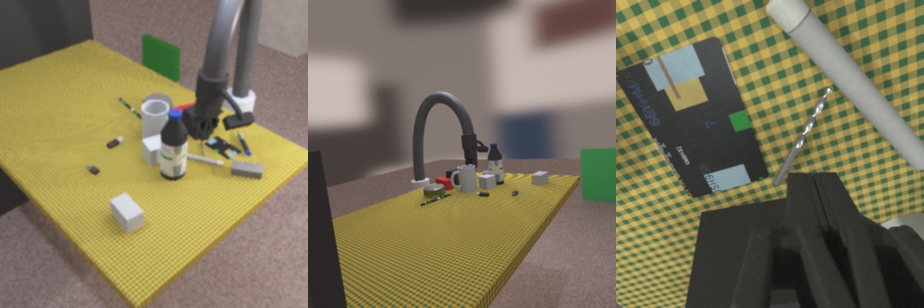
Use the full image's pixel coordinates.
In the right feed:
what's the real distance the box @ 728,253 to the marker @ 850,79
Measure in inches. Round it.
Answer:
4
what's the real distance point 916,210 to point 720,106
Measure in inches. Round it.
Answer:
6
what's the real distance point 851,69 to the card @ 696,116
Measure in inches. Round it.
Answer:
3
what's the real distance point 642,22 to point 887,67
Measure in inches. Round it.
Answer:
5
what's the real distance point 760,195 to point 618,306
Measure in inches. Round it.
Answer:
64
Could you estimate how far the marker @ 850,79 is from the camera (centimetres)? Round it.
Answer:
12
